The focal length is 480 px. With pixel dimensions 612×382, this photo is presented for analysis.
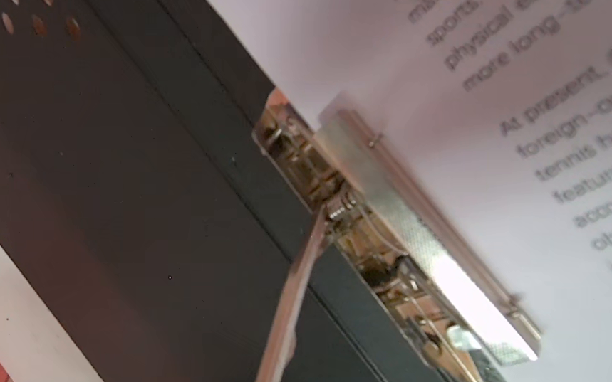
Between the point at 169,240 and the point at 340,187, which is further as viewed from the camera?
the point at 169,240

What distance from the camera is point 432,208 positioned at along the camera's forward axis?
12.6 centimetres

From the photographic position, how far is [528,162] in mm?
110

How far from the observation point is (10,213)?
270mm

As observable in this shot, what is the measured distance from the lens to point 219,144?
152 millimetres

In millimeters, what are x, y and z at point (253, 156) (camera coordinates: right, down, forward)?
(-18, -9, 147)

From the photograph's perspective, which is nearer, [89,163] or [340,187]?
[340,187]

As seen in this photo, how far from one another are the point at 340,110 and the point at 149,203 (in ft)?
0.318

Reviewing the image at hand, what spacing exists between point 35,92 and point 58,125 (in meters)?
0.017

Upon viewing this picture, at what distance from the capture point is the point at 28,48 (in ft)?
0.600

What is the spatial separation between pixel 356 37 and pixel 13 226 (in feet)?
0.859

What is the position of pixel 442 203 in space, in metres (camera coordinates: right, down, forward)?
(0.031, 0.004, 0.124)

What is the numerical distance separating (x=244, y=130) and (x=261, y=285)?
5.6cm

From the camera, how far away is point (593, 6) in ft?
0.310

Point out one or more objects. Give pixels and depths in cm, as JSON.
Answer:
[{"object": "metal spine clip", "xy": [388, 244], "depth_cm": 13.5}]

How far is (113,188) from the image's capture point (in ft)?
0.642

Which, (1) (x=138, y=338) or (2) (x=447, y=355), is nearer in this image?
(2) (x=447, y=355)

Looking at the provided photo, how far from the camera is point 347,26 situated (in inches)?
4.55
